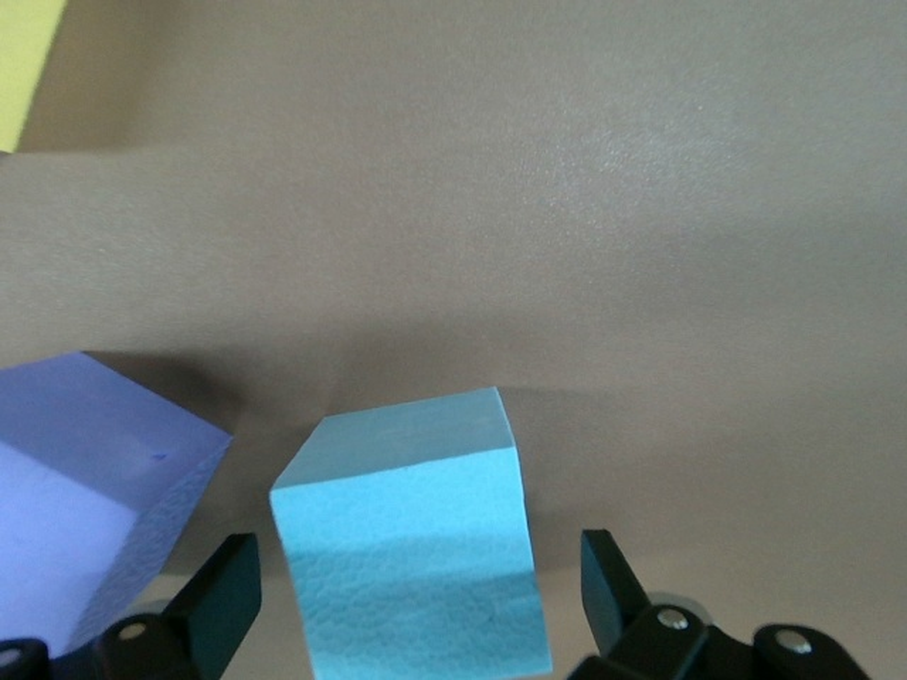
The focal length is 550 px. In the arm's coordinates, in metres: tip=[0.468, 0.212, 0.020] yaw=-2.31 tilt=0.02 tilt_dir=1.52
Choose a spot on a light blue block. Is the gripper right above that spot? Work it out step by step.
Light blue block: at (411, 554)
Going straight down, the gripper lands at: (420, 541)
Offset right in the picture ≈ 0.001 m
Offset up in the picture ≈ 0.014 m (measured parallel to the ground, though from here the point appears below the landing spot)
Picture right, in the arm's axes = (cos(yaw), sin(yaw)) = (cos(-2.31), sin(-2.31)) = (-0.674, -0.739)
Picture up, in the arm's axes = (-sin(yaw), cos(yaw)) = (0.739, -0.674)
Move = offset right × picture right + offset up × picture up = 0.001 × (-0.674, -0.739) + 0.014 × (0.739, -0.674) = (0.010, -0.010) m
Goal = tip + move = (0.468, 0.212) + (0.010, -0.010) = (0.478, 0.202) m
Distance to move = √(0.010² + (-0.010)²) = 0.014 m
Lined up (within 0.02 m)? 0.014 < 0.02, so yes
